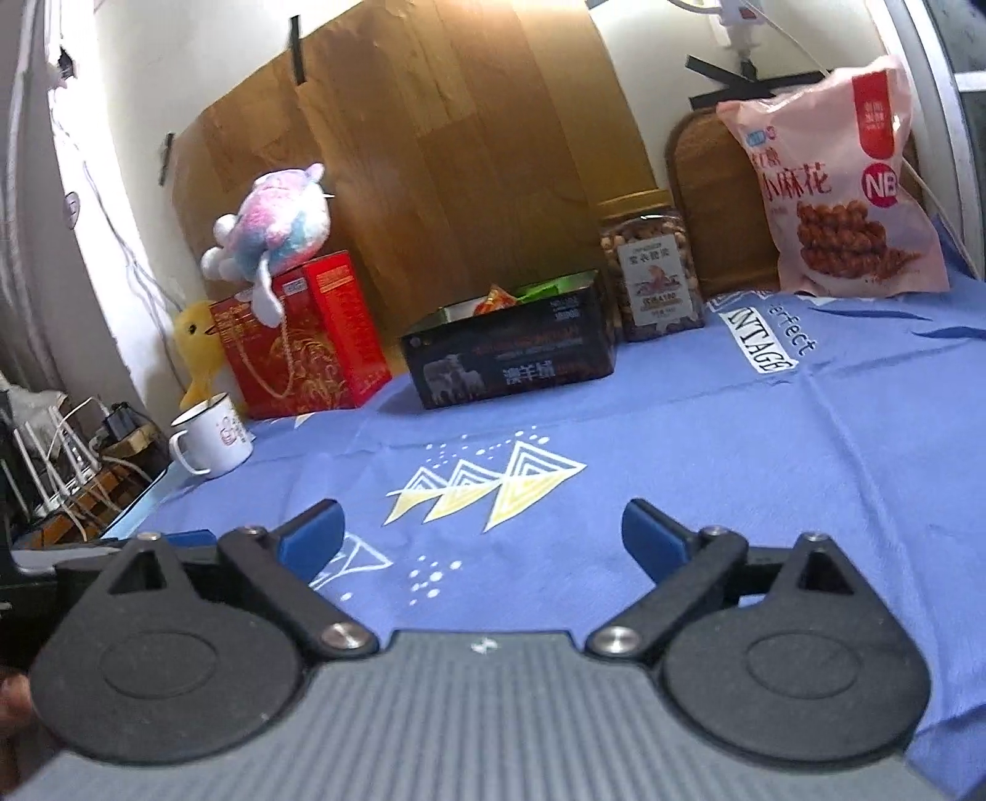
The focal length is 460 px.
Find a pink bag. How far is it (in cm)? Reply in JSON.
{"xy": [823, 145], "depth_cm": 29.5}
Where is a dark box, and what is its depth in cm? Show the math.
Position in the image: (556, 337)
Endpoints: (501, 309), (518, 391)
Span in the image = sqrt((518 - 501)^2 + (391 - 309)^2) = 84 px
True span ≈ 8.1 cm
Depth = focal length * true span / span in the image = 460 * 8.1 / 84 = 44.4 cm
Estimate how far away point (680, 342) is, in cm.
41.2
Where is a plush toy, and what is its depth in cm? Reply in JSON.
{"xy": [278, 226], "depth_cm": 47.2}
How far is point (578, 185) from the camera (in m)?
0.50
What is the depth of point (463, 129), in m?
0.49
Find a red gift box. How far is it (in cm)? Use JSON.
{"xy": [323, 360], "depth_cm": 54.9}
